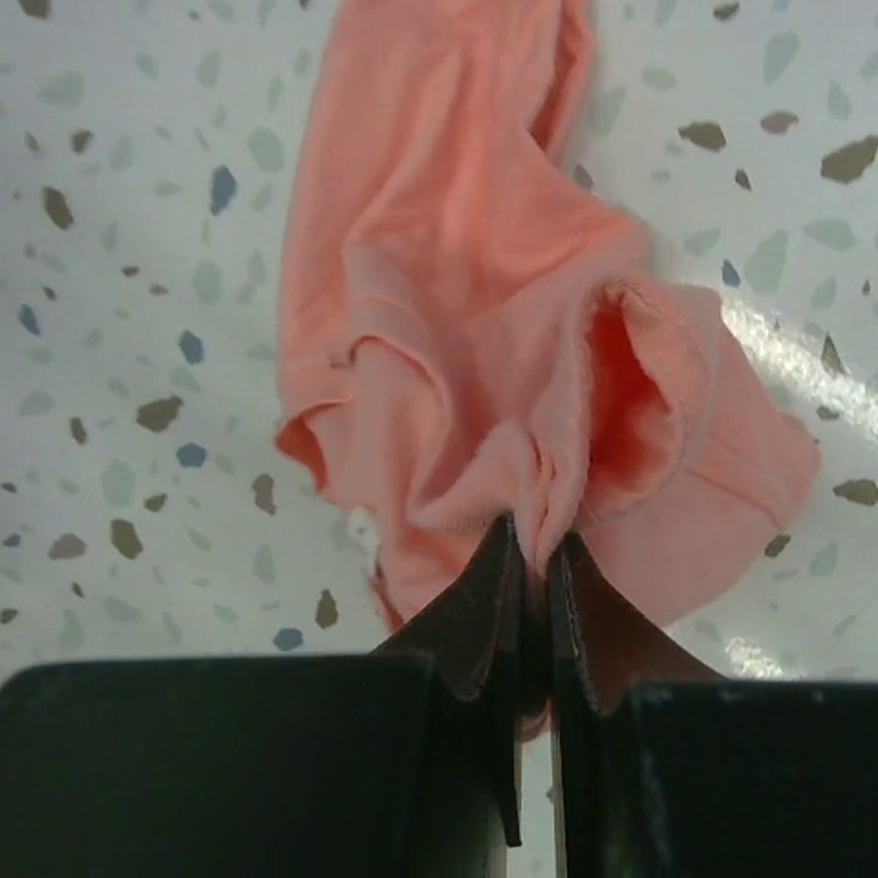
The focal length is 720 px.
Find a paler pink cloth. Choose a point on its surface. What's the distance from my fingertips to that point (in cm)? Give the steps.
Where the fingertips would meet: pixel (536, 537), depth ≈ 14.9 cm
Paler pink cloth: pixel (489, 361), depth ≈ 27.1 cm
Ahead = object depth - fingertip depth = 27.1 - 14.9 = 12.2 cm
Right of the fingertips ≈ -1.9 cm
Down from the fingertips ≈ -5.1 cm
Total distance = sqrt(ahead^2 + right^2 + down^2) = sqrt(12.2^2 + (-1.9)^2 + (-5.1)^2) = 13.4 cm
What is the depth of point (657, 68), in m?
0.290
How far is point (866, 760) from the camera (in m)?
0.031
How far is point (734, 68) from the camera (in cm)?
28.6
